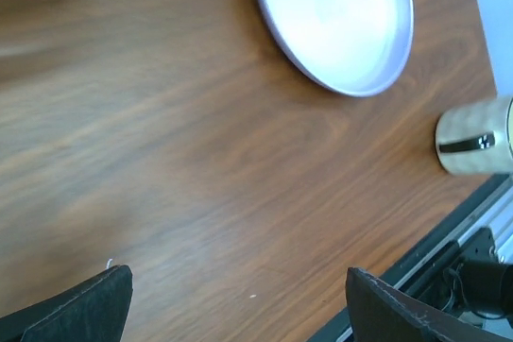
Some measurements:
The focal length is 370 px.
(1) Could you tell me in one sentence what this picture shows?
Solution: A close view down onto a brown wood-grain surface, with part of a white dish at the top, a pale mug-like object at the right, and two dark gripper fingers at the bottom.
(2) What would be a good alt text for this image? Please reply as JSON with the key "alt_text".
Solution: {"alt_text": "Dark gripper fingers above a brown wooden tabletop with a white dish and a pale mug-like object near the edge"}
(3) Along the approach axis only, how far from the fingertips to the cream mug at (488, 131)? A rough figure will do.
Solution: 25cm along the approach axis.
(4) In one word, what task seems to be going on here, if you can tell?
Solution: Unclear
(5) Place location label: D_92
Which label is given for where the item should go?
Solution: D_92
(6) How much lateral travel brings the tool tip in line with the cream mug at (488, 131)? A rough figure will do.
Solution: Roughly 26cm to the right for the cream mug at (488, 131).
